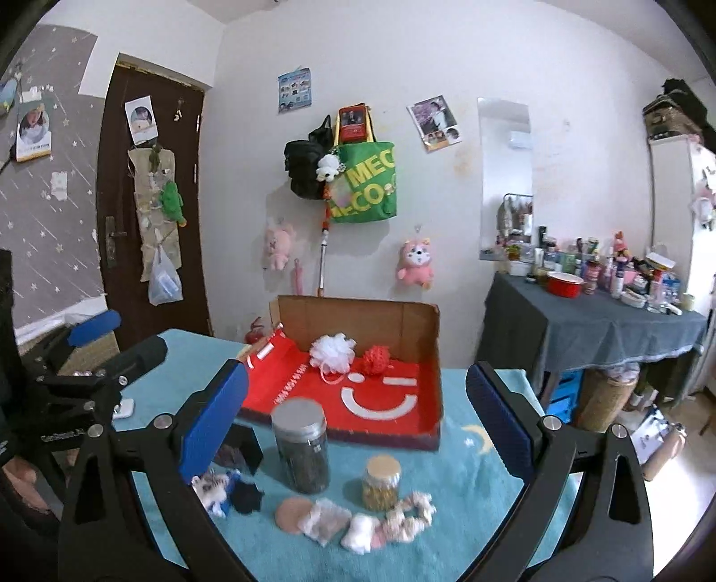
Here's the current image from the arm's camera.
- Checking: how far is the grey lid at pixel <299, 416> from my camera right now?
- 25.6 centimeters.
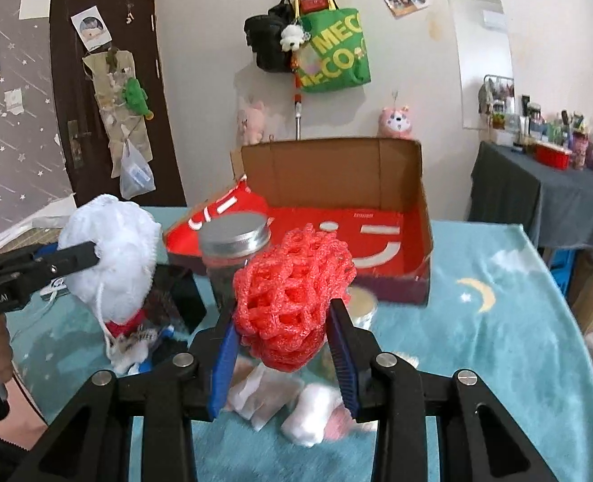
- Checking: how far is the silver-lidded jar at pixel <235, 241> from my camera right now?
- 19.1 centimeters.
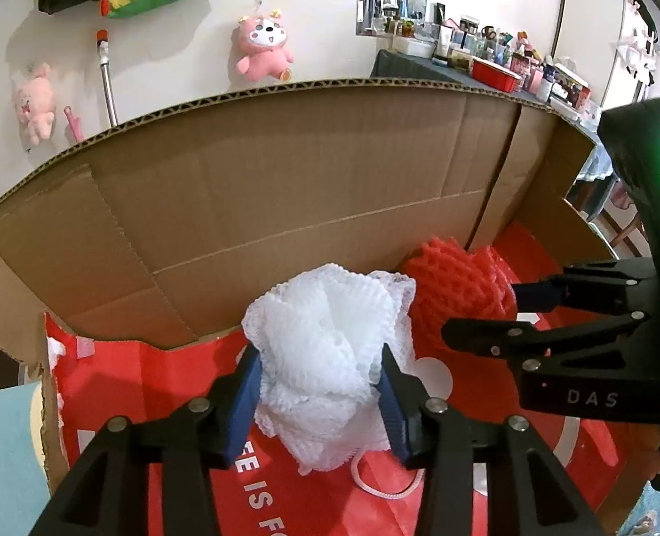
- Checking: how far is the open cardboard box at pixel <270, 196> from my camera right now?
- 11.1 centimeters.
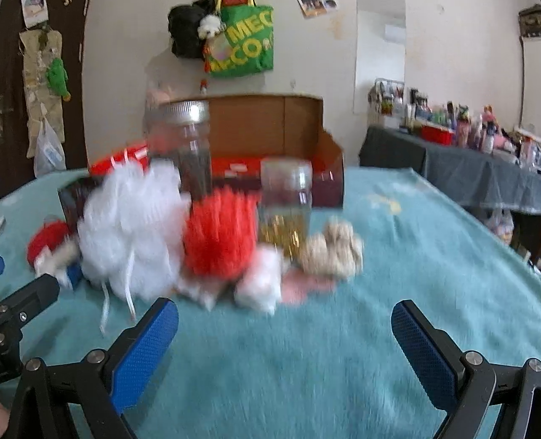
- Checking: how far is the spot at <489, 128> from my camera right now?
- 87.9 centimeters.
